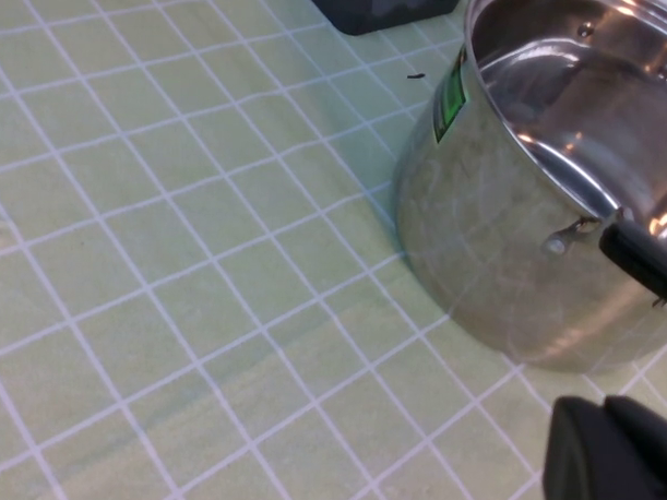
the depth at the spot at pixel (187, 449)? (Unit: inches) Return JSON.
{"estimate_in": 11.8}

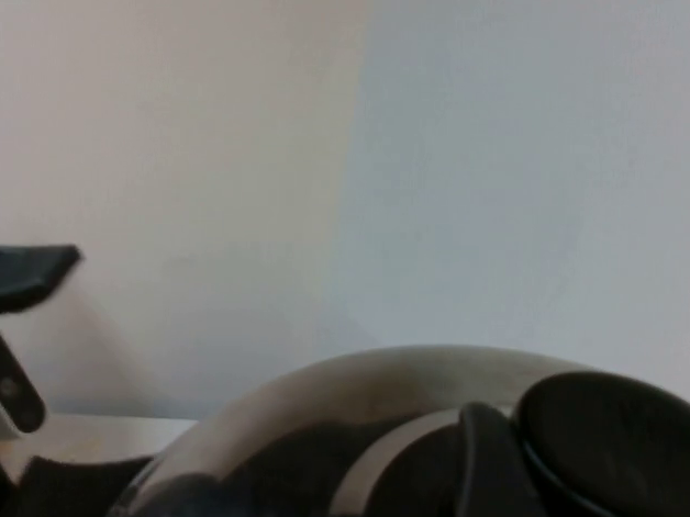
the depth at the spot at pixel (252, 67)? (Unit: inches) Return JSON.
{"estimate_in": 36.8}

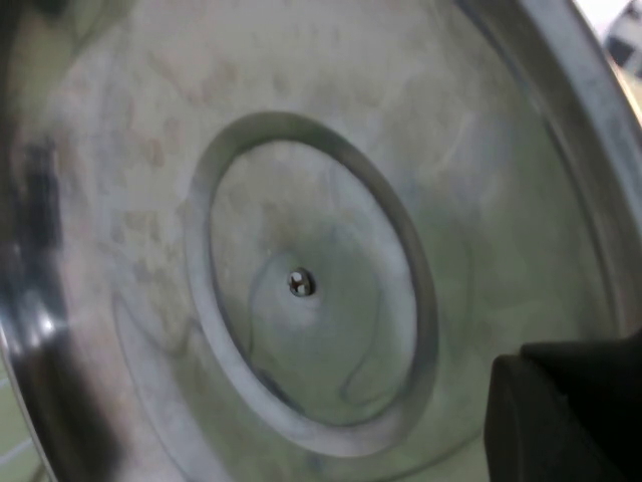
the depth at the spot at pixel (198, 463)? (Unit: inches) Return JSON.
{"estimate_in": 8.9}

